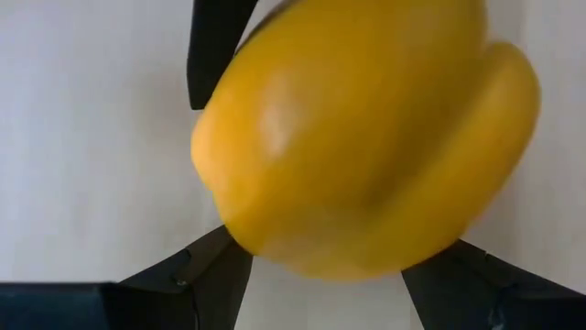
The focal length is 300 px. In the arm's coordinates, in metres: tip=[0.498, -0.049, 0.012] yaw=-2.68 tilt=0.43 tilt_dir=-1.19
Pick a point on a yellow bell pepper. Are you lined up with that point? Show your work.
Yellow bell pepper: at (356, 137)
Where the gripper would land: (323, 219)
Offset right in the picture ≈ 0.001 m
Offset up in the picture ≈ 0.021 m
Picture right, in the arm's axes = (cos(yaw), sin(yaw)) = (cos(-2.68), sin(-2.68)) = (-0.895, -0.445)
Picture up, in the arm's axes = (-sin(yaw), cos(yaw)) = (0.445, -0.895)
Move = offset right × picture right + offset up × picture up = 0.001 × (-0.895, -0.445) + 0.021 × (0.445, -0.895) = (0.008, -0.019) m
Goal = tip + move = (0.498, -0.049) + (0.008, -0.019) = (0.506, -0.068) m
Distance to move = √(0.008² + (-0.019)²) = 0.021 m
Lined up (within 0.02 m)? 0.021 ≥ 0.02, so no
